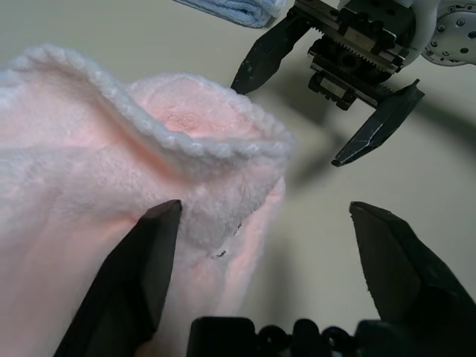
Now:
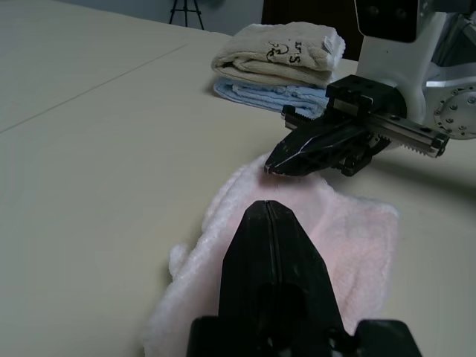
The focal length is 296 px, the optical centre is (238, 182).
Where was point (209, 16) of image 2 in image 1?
out of view
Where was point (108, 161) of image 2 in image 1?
out of view
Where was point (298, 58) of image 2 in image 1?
out of view
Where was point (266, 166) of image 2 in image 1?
moved
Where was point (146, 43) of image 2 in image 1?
out of view
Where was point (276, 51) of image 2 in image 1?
out of view
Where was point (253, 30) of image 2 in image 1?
out of view
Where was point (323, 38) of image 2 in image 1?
out of view
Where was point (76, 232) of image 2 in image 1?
out of view
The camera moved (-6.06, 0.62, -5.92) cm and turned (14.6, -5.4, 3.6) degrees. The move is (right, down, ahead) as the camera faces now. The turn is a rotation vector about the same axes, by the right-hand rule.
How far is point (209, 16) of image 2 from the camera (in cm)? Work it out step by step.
In image 1: out of view, so can't triangulate
Estimated depth ~ 235.6 cm
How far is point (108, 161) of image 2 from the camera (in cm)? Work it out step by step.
In image 1: out of view, so can't triangulate
Estimated depth ~ 30.1 cm
